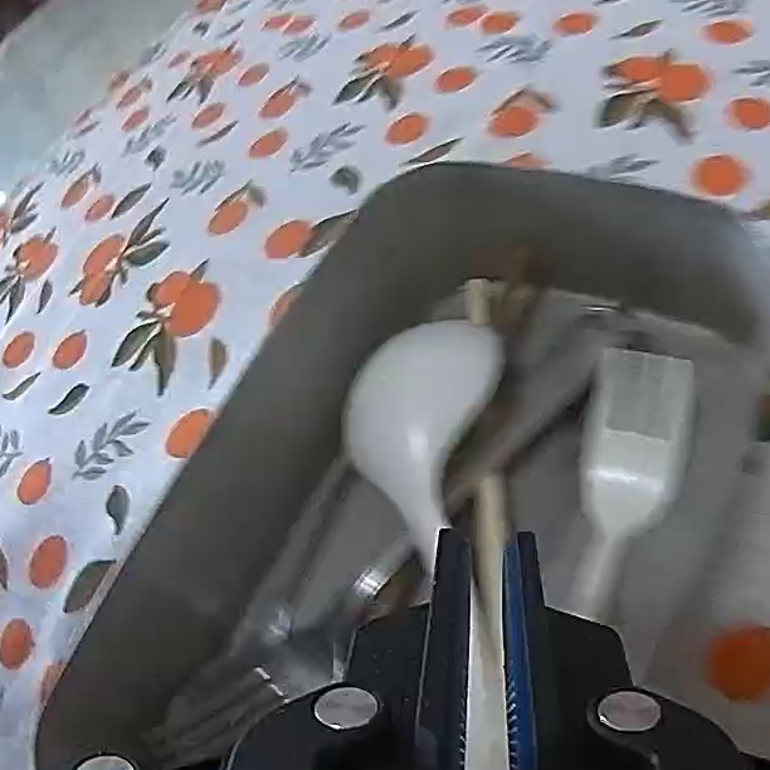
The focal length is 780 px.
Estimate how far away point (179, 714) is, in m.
0.190
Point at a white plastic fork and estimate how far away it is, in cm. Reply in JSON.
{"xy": [639, 412], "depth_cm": 20.2}
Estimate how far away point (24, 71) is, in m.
0.585
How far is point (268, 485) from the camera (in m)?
0.215
